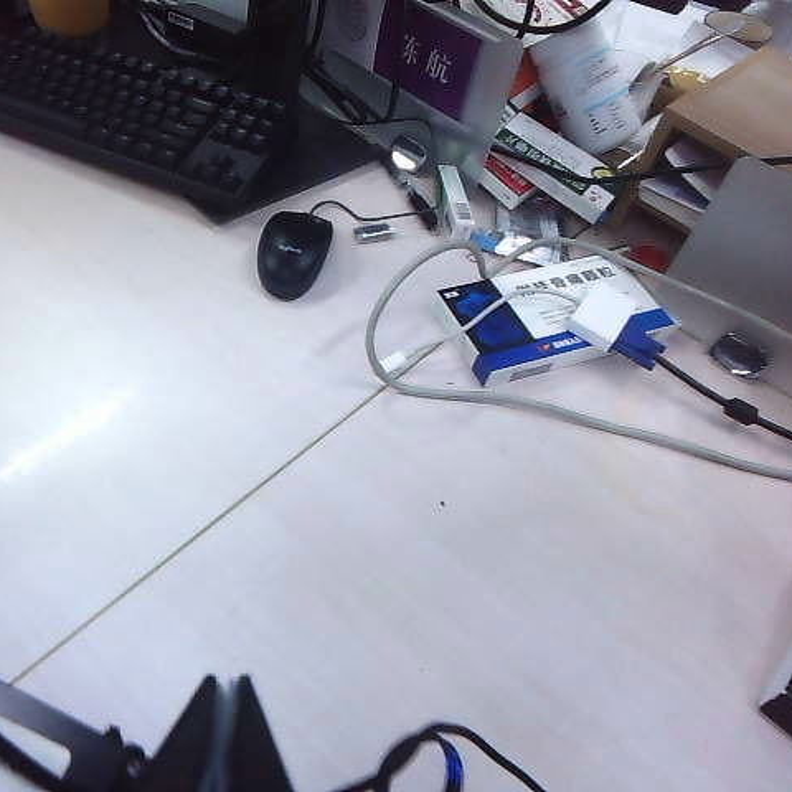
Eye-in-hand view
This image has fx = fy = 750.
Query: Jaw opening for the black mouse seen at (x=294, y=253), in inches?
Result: Roughly 2.4 in
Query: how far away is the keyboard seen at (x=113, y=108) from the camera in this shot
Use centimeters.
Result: Roughly 73.6 cm
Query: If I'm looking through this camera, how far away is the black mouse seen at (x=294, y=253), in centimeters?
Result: Roughly 64.4 cm
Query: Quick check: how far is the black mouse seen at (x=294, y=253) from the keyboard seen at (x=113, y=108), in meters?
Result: Roughly 0.255 m
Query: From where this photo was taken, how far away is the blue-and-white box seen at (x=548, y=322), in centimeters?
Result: Roughly 63.6 cm
